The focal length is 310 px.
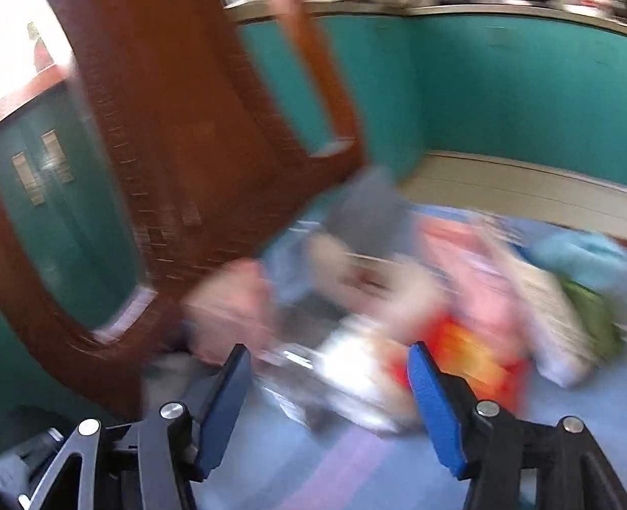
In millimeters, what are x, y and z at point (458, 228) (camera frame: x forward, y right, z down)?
(237, 120, -23)

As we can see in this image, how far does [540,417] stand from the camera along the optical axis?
0.139 m

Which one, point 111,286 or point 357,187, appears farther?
point 111,286

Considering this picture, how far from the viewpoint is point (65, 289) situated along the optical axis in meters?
0.403

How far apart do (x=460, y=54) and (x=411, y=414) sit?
1.453 metres

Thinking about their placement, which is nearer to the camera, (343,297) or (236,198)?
(343,297)

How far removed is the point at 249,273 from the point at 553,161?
58.92 inches

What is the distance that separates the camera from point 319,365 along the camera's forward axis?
0.177 metres

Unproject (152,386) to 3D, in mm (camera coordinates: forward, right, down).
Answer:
(203, -127, 100)

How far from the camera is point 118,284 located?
0.476m

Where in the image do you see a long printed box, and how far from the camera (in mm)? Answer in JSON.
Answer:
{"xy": [553, 316], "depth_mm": 154}

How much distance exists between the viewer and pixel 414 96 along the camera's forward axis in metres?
1.209

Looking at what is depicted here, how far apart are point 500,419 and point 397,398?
93 millimetres

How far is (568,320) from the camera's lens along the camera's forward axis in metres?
0.152

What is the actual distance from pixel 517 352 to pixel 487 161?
1440mm

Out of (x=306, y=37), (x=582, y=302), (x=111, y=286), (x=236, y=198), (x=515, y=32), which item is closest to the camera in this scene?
(x=582, y=302)

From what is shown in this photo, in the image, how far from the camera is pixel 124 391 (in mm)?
187

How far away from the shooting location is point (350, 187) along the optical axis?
359 millimetres
